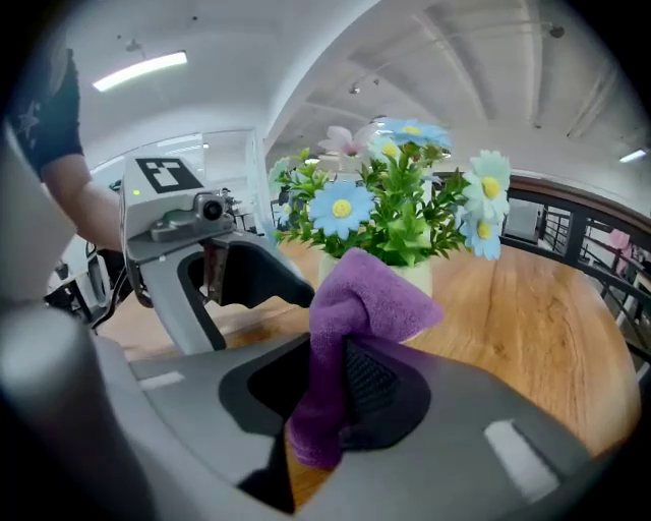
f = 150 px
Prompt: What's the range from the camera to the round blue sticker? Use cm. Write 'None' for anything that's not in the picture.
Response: None

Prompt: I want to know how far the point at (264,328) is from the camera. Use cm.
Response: 16.7

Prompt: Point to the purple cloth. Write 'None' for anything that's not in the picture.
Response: (368,295)

